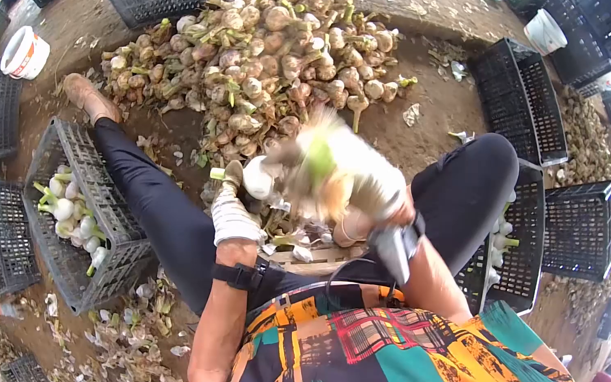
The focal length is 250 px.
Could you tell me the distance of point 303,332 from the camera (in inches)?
9.93

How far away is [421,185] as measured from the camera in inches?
16.66

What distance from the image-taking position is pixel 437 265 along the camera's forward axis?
275 mm

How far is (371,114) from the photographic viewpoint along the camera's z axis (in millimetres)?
684

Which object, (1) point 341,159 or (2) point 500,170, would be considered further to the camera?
(2) point 500,170

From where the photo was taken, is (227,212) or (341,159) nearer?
(341,159)

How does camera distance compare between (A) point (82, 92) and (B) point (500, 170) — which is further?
(A) point (82, 92)

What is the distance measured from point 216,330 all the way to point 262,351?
83 millimetres

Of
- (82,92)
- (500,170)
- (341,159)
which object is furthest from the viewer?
(82,92)

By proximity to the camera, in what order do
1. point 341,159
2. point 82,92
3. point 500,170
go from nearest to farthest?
point 341,159 < point 500,170 < point 82,92

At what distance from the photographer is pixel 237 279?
31.3 cm

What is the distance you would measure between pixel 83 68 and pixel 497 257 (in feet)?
5.056

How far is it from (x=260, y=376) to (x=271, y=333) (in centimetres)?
6.6

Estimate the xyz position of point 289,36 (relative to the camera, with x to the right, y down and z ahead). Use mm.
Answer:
(-32, -363, 509)

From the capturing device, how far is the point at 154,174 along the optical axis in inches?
17.43

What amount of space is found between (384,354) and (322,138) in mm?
201

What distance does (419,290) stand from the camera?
28.0 centimetres

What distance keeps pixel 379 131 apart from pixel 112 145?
2.332ft

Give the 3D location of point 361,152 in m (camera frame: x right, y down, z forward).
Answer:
(0.052, -0.036, 0.231)

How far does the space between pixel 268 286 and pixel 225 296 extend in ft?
0.237

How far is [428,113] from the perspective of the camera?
70.6cm

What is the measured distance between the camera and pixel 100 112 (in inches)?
19.32

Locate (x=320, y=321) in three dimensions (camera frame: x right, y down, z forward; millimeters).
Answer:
(19, 153, 268)
